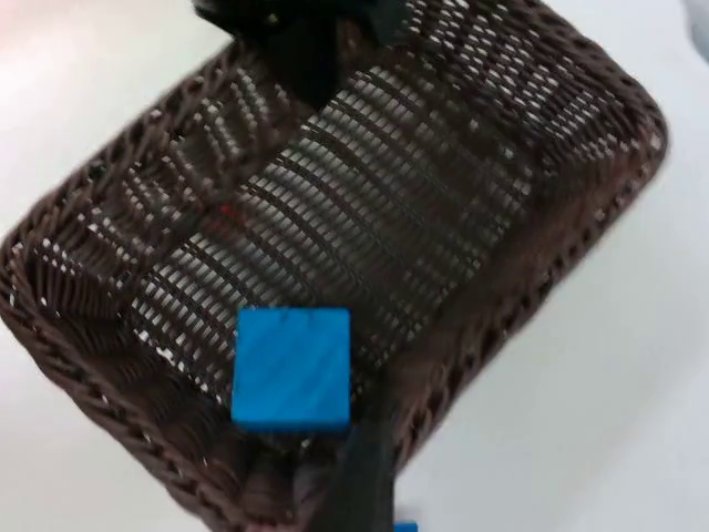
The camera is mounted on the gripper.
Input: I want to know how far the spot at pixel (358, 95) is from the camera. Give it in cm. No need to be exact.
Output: approximately 45 cm
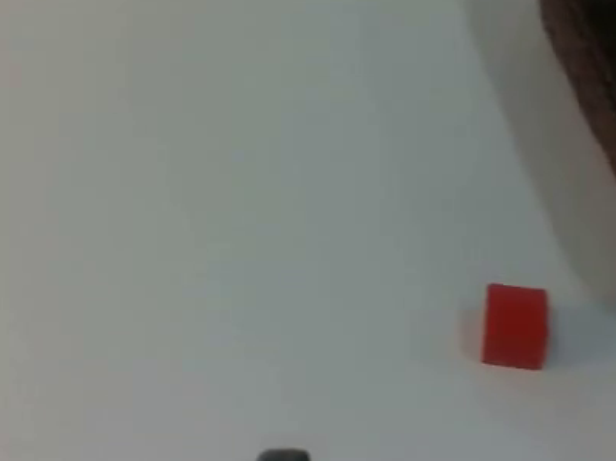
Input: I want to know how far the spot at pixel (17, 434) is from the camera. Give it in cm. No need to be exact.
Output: approximately 45 cm
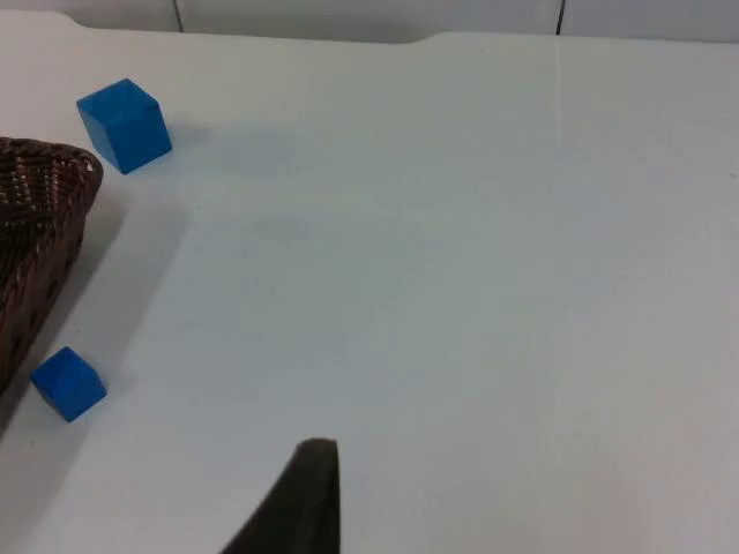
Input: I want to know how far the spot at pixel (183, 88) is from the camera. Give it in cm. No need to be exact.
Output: approximately 68 cm
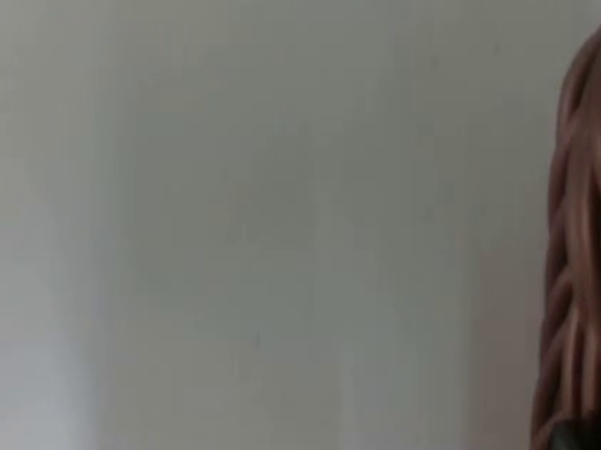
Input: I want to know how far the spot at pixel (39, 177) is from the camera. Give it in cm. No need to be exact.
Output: approximately 16 cm
